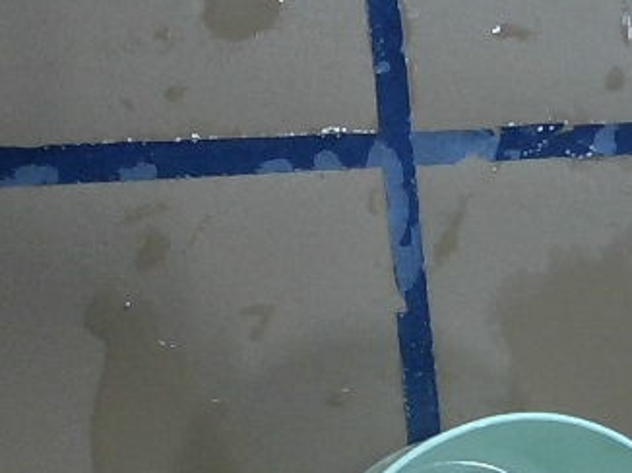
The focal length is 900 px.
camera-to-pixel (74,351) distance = 0.228 m.
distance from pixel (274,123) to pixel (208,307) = 0.052 m.
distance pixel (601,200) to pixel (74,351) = 0.157 m.
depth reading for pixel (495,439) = 0.222 m.
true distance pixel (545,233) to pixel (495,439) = 0.070 m.
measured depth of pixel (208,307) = 0.237 m.
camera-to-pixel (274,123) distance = 0.245 m.
